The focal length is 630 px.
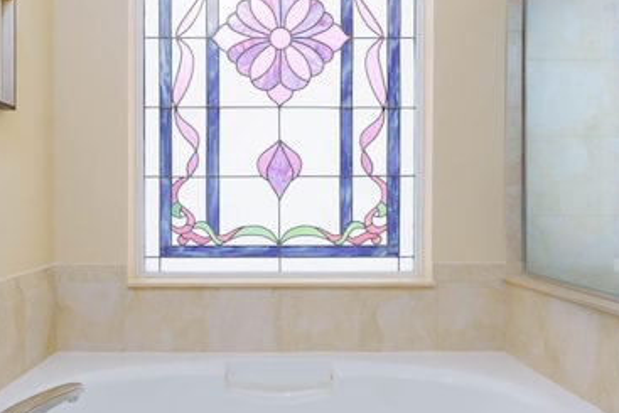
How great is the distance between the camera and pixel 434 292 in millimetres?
2275

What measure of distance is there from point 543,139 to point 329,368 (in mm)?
1048

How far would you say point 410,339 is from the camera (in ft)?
7.43

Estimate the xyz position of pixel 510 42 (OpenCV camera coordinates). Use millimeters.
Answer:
(704, -577, 2291)

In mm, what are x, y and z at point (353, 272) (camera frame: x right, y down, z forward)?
(160, 246, 2357)

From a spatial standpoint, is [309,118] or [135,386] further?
[309,118]

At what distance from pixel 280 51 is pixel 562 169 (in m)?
1.06

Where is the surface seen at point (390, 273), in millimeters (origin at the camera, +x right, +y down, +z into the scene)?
(298, 252, 2371)

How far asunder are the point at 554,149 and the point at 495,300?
1.86ft

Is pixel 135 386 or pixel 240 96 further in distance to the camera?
pixel 240 96

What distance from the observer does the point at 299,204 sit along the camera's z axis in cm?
236

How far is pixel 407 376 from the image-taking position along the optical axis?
79.6 inches

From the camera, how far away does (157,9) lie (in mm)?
2341

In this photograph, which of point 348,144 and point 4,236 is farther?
point 348,144

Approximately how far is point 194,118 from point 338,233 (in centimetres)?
69

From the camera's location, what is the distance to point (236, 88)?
7.67 feet

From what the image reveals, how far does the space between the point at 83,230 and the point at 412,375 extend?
4.04ft

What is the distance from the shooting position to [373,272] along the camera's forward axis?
2368mm

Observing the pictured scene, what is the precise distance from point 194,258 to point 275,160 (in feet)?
1.56

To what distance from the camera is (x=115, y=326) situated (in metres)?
2.19

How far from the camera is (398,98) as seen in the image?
2.40m
